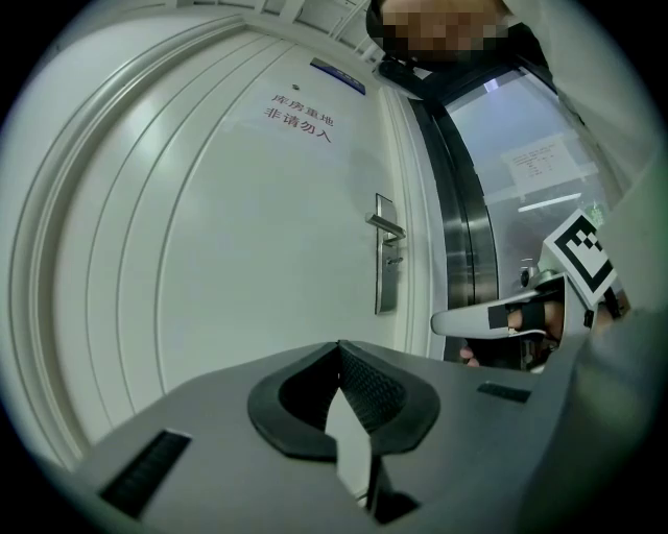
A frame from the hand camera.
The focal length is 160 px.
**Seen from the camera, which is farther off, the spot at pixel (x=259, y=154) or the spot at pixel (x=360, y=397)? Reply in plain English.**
Farther: the spot at pixel (x=259, y=154)

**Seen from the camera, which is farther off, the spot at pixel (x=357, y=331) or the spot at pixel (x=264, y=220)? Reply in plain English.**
Farther: the spot at pixel (x=357, y=331)

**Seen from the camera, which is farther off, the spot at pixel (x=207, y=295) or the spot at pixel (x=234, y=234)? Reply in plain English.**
Farther: the spot at pixel (x=234, y=234)

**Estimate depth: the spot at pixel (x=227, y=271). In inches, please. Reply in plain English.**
It's roughly 8.9 inches from the lens.

